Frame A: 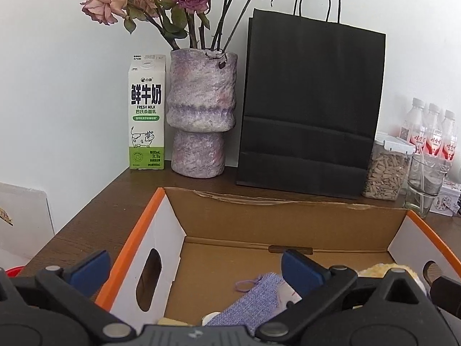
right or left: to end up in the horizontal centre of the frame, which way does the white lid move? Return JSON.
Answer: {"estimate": "left"}
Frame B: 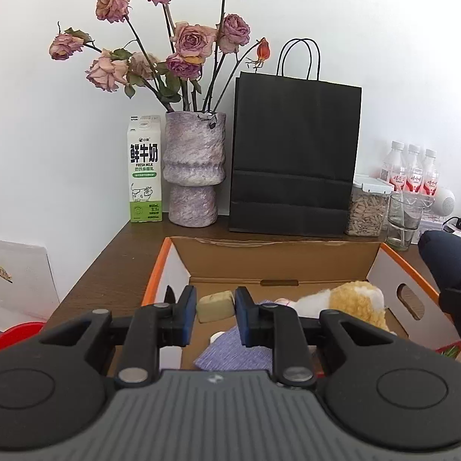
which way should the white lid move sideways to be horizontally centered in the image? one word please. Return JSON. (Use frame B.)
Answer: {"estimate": "left"}
